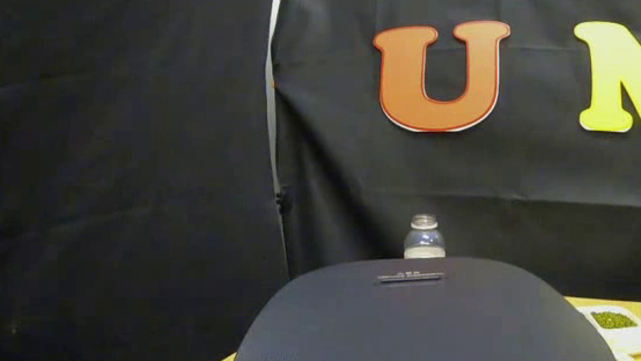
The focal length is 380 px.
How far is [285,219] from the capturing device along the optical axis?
0.958 meters

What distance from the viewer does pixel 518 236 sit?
635 millimetres

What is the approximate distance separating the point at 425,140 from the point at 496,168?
0.165 metres

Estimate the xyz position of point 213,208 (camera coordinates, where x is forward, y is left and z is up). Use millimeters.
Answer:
(824, 248, -63)

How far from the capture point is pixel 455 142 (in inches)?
27.94

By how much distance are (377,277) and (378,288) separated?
0.079 feet

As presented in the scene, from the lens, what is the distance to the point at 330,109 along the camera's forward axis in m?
0.864

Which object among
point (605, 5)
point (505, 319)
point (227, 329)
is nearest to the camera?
point (505, 319)

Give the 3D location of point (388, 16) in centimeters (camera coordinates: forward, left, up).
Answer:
(79.9, -12.5, 44.7)

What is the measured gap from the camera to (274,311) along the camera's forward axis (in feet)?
0.780

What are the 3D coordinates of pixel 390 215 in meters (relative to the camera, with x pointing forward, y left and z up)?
(0.785, -0.151, -0.086)

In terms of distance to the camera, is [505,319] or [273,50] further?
[273,50]

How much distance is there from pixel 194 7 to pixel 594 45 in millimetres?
876

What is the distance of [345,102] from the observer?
0.846 meters

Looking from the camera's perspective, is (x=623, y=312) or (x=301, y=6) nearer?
(x=623, y=312)

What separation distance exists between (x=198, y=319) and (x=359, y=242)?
43.9cm

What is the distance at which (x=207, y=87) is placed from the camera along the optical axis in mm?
815

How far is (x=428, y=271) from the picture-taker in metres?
0.277

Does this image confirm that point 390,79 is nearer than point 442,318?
No

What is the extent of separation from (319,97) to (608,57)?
2.110ft

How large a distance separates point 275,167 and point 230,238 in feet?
0.770

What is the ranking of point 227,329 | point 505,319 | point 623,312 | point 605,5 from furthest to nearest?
point 227,329 → point 605,5 → point 623,312 → point 505,319

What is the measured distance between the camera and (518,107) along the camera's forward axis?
2.086 feet
